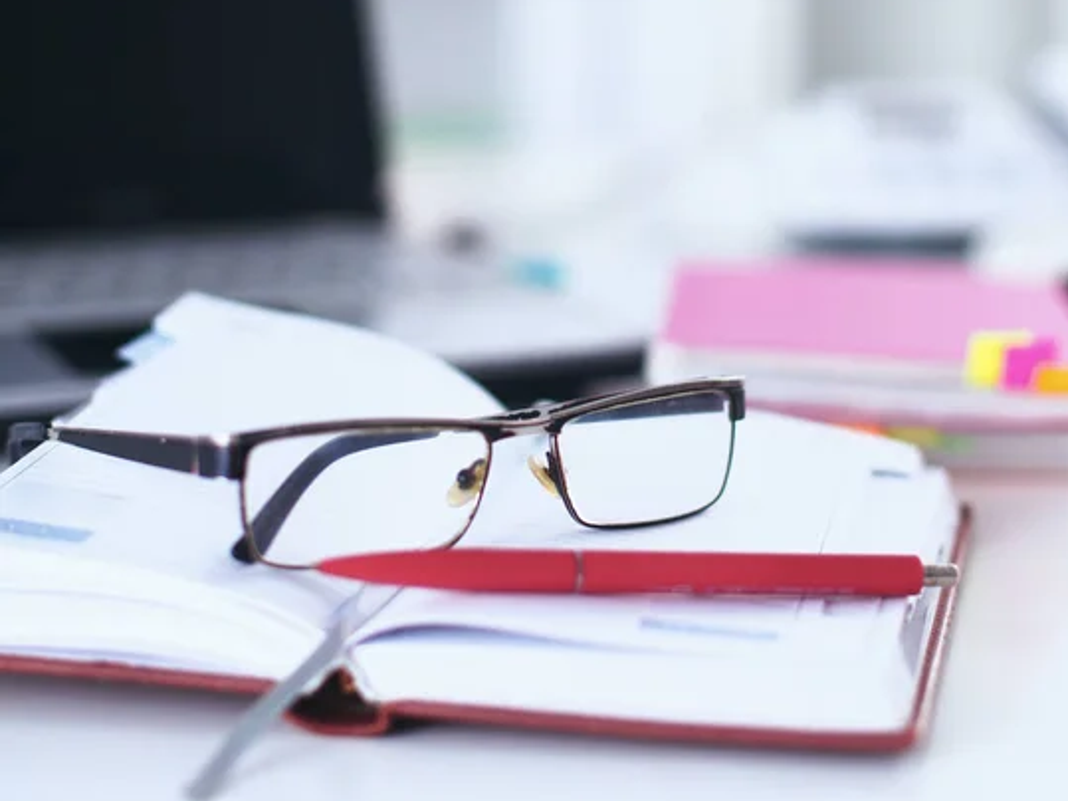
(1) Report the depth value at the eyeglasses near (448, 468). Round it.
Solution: 58 cm
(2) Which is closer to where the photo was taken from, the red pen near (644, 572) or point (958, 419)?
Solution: the red pen near (644, 572)
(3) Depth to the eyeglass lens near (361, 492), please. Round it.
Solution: 59 cm
